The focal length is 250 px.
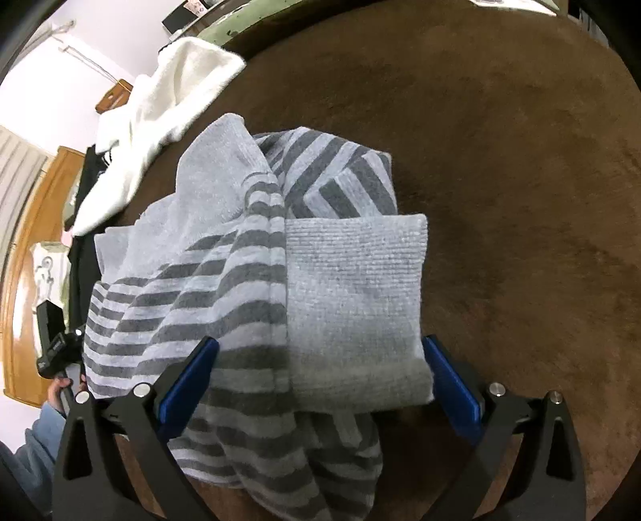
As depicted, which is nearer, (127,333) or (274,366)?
(274,366)

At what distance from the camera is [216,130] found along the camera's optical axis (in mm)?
158

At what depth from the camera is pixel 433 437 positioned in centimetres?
8.3

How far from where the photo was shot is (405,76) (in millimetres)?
156

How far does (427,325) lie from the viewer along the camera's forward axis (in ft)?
0.339

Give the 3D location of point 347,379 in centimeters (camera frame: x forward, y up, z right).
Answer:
(8.9, -4.4, 1.1)

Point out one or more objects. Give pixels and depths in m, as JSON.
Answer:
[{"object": "brown cover", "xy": [521, 180], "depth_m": 0.094}, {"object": "white garment", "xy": [160, 116], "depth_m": 0.387}, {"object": "sweater", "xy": [224, 273], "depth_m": 0.115}]

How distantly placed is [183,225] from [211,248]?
0.189 ft

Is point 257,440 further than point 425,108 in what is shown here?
No

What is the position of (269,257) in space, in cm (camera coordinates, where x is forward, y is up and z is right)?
(10.9, 0.4, -2.2)

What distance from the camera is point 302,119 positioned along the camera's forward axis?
0.653 feet

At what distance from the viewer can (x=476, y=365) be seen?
8.6 cm

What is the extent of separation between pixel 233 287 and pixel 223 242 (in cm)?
4.7

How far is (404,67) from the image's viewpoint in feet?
0.528

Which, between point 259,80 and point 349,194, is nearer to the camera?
point 349,194

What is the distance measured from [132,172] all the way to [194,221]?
18.69 inches

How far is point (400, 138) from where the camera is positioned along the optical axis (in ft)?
0.462

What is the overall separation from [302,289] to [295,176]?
74 mm
